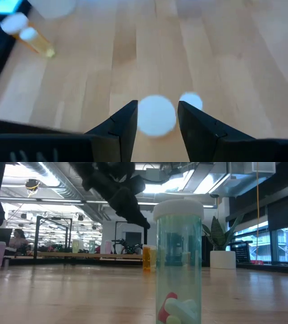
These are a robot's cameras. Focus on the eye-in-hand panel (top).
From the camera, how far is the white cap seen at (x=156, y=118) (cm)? Depth: 15.5 centimeters.
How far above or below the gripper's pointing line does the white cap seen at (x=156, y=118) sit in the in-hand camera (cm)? That's 3.3 centimeters down, gripper frame.
